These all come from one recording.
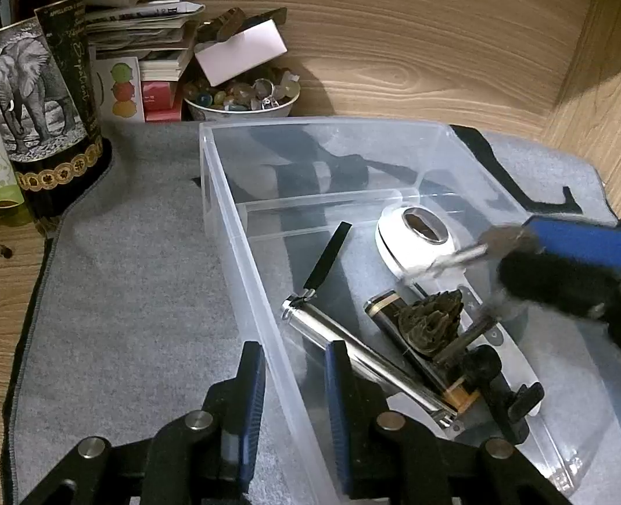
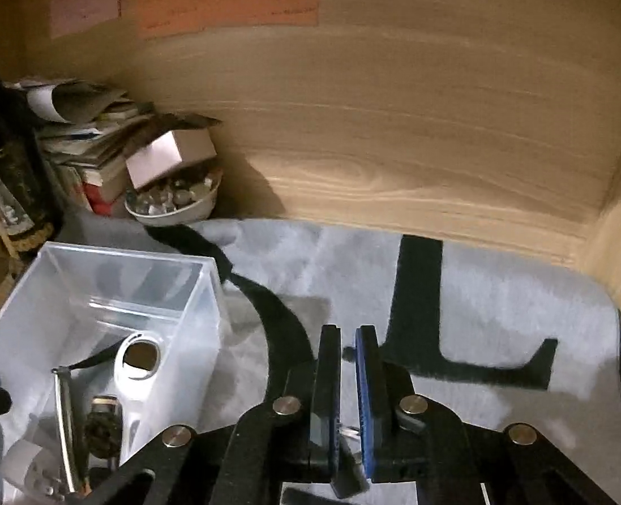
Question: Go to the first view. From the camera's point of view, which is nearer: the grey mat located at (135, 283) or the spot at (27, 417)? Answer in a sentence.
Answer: From the camera's viewpoint, the closer of the grey mat located at (135, 283) and the spot at (27, 417) is the spot at (27, 417).

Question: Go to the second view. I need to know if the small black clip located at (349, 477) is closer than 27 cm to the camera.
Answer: yes

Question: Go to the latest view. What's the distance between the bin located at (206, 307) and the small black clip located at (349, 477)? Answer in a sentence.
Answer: The bin located at (206, 307) and the small black clip located at (349, 477) sit about 13.5 cm from each other.

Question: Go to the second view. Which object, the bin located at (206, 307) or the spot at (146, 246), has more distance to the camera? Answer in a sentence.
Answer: From the camera's viewpoint, the farther of the bin located at (206, 307) and the spot at (146, 246) is the spot at (146, 246).

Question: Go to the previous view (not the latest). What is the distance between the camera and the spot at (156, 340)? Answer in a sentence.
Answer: As far as I can tell, the spot at (156, 340) is 16.6 cm from the camera.

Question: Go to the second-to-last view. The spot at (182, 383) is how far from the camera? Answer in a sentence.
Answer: As far as I can tell, the spot at (182, 383) is 15.5 cm from the camera.

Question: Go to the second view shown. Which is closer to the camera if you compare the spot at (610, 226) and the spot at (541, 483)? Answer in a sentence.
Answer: The nearer to the camera, of the spot at (610, 226) and the spot at (541, 483), is the spot at (541, 483).

